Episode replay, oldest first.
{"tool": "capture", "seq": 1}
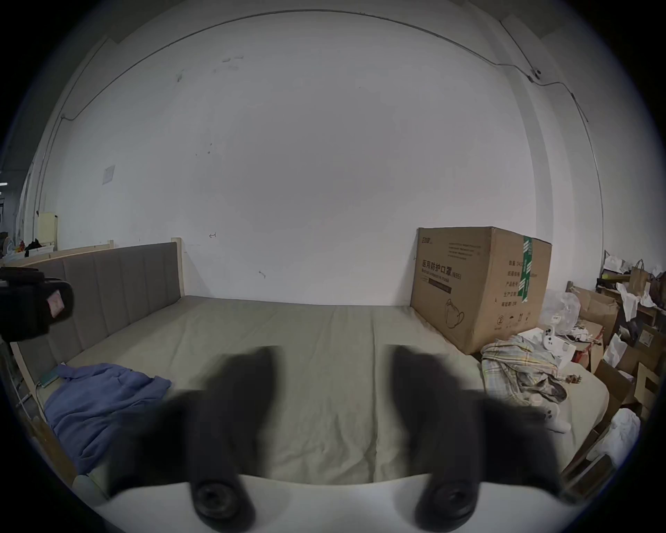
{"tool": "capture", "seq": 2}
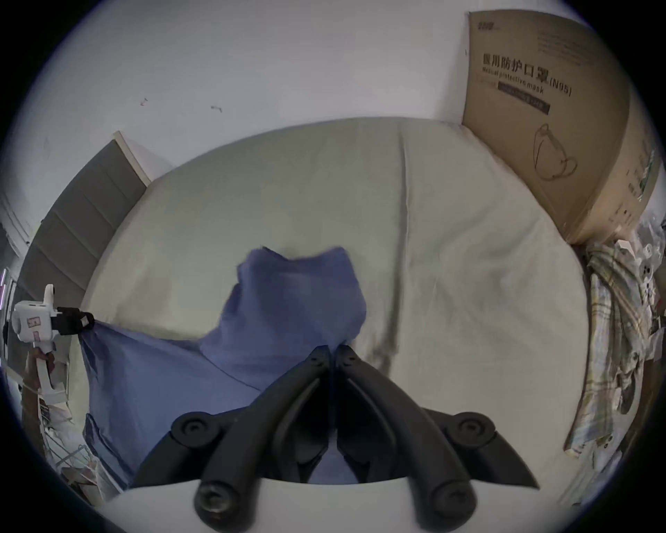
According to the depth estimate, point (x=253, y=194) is 14.0 inches from the camera.
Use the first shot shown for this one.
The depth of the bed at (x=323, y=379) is 19.8 inches.
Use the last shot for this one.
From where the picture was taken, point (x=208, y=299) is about 9.4 inches away.
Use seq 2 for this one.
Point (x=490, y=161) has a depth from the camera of 13.7 inches.
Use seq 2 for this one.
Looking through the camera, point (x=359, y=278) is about 8.9 inches away.
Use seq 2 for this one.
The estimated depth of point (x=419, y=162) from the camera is 13.7 inches.
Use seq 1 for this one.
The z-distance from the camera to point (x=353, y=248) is 44.3 inches.
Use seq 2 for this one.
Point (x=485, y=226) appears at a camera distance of 9.5 inches.
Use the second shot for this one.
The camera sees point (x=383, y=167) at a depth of 13.6 inches.
